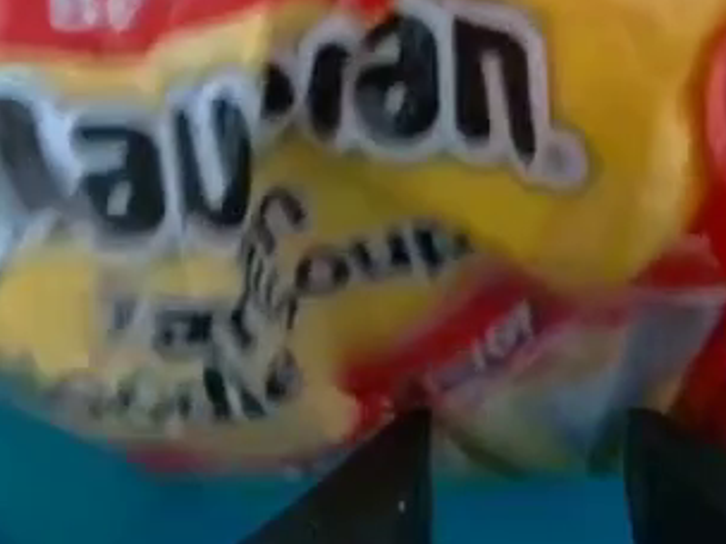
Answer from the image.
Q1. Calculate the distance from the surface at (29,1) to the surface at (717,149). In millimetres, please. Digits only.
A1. 75

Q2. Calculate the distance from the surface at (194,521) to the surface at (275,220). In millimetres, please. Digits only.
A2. 89

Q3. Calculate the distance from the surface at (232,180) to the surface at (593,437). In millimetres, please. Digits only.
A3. 59

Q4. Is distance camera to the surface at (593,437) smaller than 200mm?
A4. Yes

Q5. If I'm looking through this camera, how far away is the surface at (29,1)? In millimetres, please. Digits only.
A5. 87

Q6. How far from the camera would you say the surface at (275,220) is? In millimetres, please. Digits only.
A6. 92

